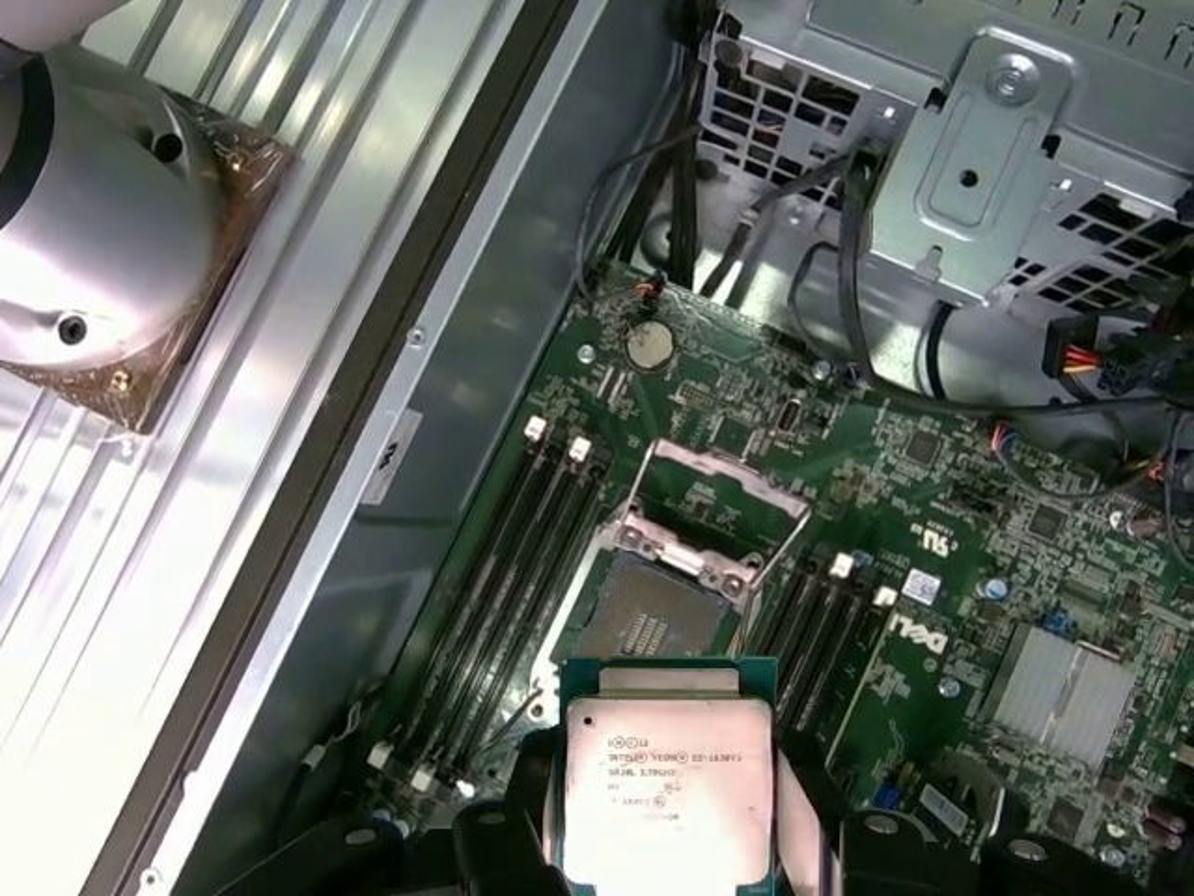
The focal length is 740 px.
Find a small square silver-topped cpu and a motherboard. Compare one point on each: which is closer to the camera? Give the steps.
Small square silver-topped cpu: pixel (668, 783), depth ≈ 14.5 cm
Motherboard: pixel (698, 490), depth ≈ 31.5 cm
Compare the depths: 14.5 < 31.5
Answer: small square silver-topped cpu
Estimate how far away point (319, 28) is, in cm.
37.0
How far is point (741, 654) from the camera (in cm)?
30.5
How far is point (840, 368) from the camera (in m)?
0.309
